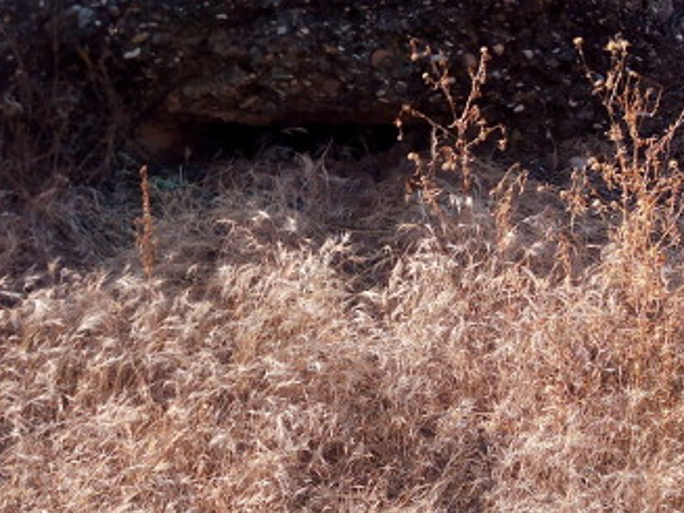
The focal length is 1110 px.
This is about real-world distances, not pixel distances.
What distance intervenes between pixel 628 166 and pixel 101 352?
1.92m

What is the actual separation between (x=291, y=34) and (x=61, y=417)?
69.0 inches

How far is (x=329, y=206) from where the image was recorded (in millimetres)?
4150

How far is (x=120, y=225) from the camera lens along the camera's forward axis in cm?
414

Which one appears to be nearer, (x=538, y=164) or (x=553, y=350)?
(x=553, y=350)

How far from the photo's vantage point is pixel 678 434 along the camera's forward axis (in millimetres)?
3115

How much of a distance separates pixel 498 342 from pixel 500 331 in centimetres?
8

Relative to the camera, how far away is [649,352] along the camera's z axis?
3260 mm

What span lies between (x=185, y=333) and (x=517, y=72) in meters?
1.73

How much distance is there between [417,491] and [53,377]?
3.78ft

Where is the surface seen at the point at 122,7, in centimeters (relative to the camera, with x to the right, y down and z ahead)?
(-87, -99, 431)

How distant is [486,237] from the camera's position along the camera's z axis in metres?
3.84

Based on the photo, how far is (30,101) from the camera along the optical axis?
4281 mm

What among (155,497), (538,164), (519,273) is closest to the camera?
(155,497)

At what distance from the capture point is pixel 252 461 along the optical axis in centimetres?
307

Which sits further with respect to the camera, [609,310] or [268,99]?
[268,99]

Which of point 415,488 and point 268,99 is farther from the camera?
point 268,99

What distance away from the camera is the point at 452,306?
3.53 metres

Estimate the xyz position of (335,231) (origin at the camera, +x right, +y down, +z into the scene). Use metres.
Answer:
(-0.02, -0.09, 4.03)

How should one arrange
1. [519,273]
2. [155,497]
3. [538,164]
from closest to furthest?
[155,497], [519,273], [538,164]

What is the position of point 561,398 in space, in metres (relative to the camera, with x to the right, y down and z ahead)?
(0.62, 0.39, 3.22)

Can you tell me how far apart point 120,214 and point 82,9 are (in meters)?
0.86

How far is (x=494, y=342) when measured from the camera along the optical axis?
135 inches
